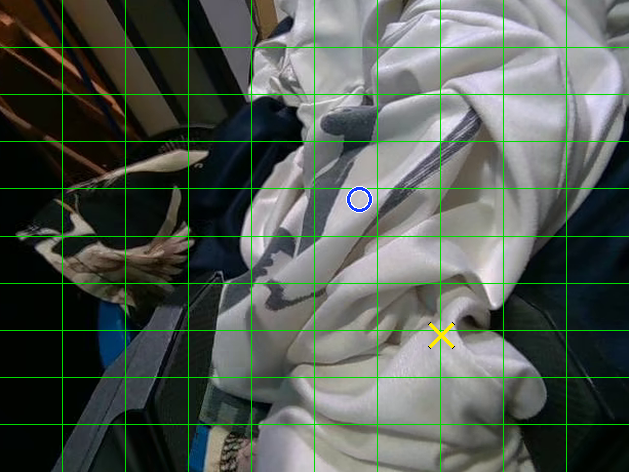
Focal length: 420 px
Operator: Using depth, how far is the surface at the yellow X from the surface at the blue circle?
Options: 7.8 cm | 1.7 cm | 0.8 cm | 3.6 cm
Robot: 3.6 cm
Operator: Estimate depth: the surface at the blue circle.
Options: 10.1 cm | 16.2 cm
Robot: 10.1 cm
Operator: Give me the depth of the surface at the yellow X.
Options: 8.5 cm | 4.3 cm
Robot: 8.5 cm
